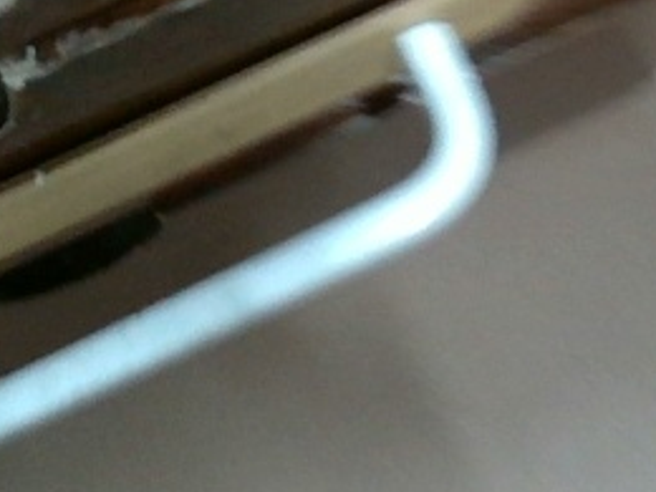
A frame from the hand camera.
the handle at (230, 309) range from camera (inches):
6.1
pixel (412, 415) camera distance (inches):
11.9
